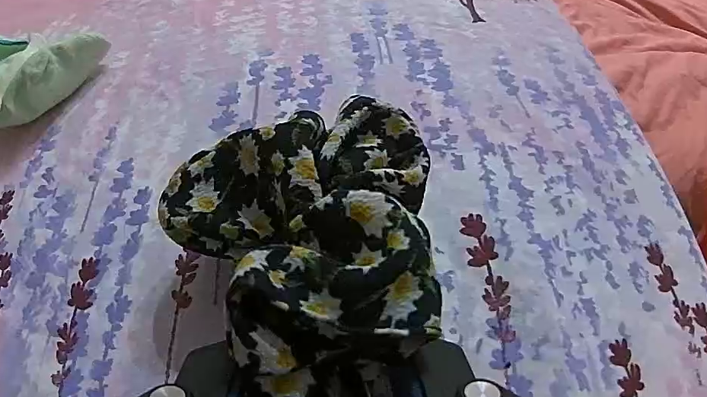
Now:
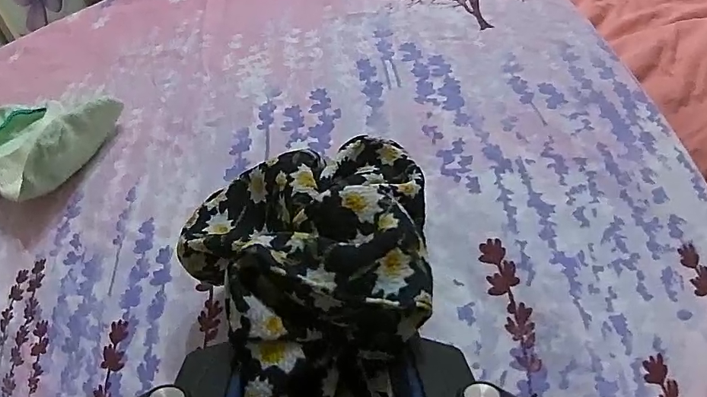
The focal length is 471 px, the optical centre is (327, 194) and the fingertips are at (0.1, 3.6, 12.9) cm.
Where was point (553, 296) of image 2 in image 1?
[530, 274]
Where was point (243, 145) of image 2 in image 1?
[232, 98]
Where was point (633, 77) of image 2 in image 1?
[613, 88]
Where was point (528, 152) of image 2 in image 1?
[511, 139]
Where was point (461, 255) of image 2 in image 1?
[443, 226]
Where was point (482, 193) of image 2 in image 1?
[465, 171]
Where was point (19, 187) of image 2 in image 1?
out of view
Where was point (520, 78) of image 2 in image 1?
[508, 72]
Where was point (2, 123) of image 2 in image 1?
out of view
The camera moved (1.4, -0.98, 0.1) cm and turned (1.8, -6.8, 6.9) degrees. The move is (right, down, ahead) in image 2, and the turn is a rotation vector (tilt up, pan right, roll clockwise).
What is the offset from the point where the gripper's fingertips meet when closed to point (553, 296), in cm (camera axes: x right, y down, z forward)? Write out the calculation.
In image 1: (530, 274)
Lens distortion: too large to triangulate
Estimated depth ≈ 12.2 cm
Right of the camera ≈ 6.5 cm
Down from the camera ≈ 2.9 cm
Offset = (right, down, depth) − fingertips = (6.5, 2.9, 12.2) − (0.1, 3.6, 12.9) = (6.4, -0.7, -0.7) cm
Between the fingers? no
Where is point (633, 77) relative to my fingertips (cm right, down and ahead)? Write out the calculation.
In image 1: (613, 88)
Lens distortion: too large to triangulate
Estimated depth ≈ 17.2 cm
Right of the camera ≈ 13.6 cm
Down from the camera ≈ -5.2 cm
Offset = (right, down, depth) − fingertips = (13.6, -5.2, 17.2) − (0.1, 3.6, 12.9) = (13.5, -8.8, 4.3) cm
Between the fingers? no
